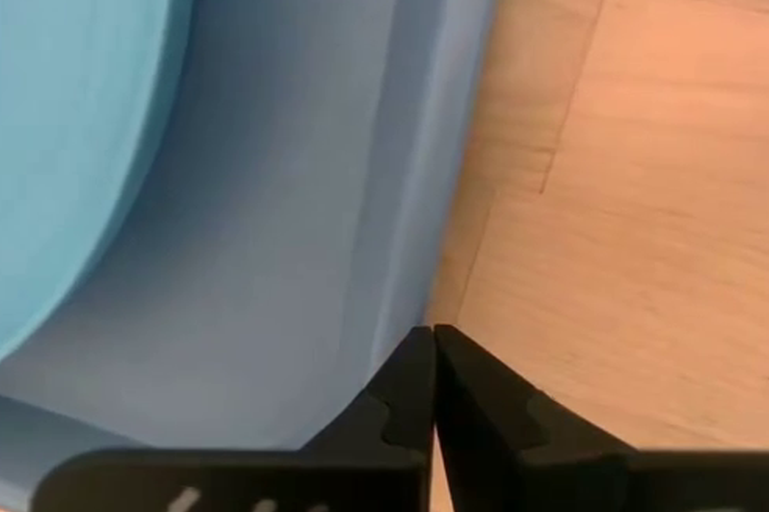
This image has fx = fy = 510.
| Wrist image vertical direction from the gripper axis for the plate near column 3, row 161 | up |
| the plate near column 3, row 161 left-right offset from the jaws (cm; count right as positive) | -11.1 |
| tool tip to the plate near column 3, row 161 along axis (cm) | 3.9 |
